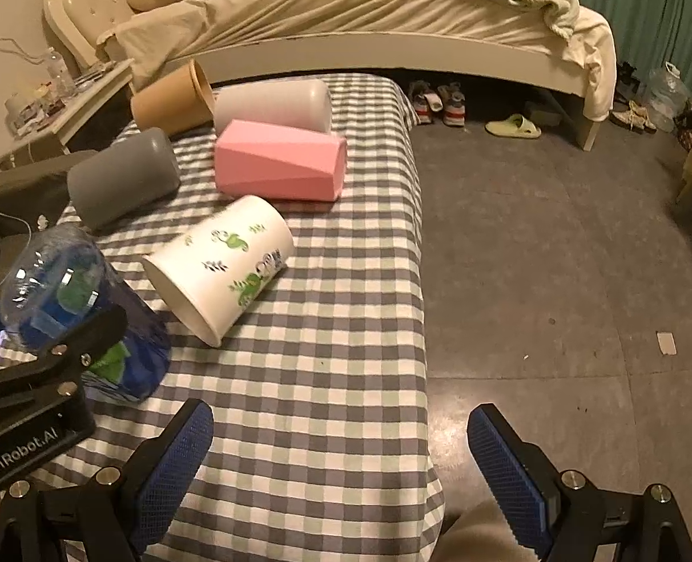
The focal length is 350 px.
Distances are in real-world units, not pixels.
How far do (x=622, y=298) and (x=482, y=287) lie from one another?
45.8 centimetres

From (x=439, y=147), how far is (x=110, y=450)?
4.132 ft

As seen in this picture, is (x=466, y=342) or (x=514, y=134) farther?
(x=514, y=134)

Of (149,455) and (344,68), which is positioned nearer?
(149,455)

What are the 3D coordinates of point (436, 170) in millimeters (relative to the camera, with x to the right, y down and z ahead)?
(297, -367, 1098)

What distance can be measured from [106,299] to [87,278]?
16mm

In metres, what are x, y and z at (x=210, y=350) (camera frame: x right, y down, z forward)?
(-0.090, 0.045, 0.217)

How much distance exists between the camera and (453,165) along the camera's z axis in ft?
3.648

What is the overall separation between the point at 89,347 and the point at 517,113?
1657 mm

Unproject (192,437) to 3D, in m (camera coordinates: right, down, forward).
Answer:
(-0.046, 0.046, 0.091)

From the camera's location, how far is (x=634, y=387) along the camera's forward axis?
0.641m

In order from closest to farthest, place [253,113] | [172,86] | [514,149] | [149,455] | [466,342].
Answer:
1. [149,455]
2. [253,113]
3. [172,86]
4. [466,342]
5. [514,149]

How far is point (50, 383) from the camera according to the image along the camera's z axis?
0.086 m

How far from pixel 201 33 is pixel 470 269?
1213 mm

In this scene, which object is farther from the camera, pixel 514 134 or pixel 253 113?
pixel 514 134

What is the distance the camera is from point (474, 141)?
1196 mm

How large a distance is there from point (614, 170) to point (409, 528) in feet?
5.246

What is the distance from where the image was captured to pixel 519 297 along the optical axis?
32.02 inches

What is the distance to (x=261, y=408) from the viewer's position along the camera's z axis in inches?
7.59

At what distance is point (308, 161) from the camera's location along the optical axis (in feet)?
0.812

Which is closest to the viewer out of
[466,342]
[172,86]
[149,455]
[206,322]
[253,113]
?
[149,455]

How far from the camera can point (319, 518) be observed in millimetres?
155

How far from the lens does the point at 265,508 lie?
0.522 feet
